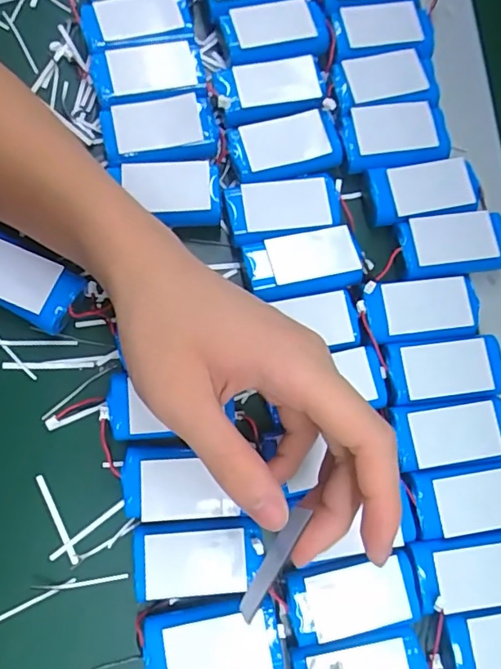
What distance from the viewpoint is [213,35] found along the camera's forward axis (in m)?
0.351

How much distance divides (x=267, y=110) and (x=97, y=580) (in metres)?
0.287

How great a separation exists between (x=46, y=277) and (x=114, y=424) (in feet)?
0.290

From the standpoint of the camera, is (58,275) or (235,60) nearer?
(58,275)

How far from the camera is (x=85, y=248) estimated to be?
0.234m

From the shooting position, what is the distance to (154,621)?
0.866 feet

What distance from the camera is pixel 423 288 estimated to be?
31.1 cm

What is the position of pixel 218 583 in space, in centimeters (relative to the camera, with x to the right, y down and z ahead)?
(-1.6, 12.6, 26.3)

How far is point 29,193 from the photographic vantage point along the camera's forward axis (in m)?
0.253

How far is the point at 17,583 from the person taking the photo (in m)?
0.272

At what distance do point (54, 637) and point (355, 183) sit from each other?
12.16 inches

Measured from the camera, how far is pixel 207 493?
274mm

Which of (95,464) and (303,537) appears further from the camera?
(95,464)

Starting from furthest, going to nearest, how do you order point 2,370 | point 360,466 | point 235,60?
point 235,60
point 2,370
point 360,466

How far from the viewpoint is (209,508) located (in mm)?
273

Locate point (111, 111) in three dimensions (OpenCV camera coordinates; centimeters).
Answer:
(-8.2, -13.2, 31.8)

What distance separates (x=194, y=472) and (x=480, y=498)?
0.510 ft

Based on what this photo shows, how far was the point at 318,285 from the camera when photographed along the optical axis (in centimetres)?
30.4

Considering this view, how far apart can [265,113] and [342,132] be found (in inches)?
1.93

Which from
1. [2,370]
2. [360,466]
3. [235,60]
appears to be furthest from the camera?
[235,60]

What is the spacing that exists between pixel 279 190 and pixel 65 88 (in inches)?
6.12

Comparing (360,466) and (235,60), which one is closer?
(360,466)

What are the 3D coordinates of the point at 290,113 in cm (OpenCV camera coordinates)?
(2.5, -13.6, 33.2)
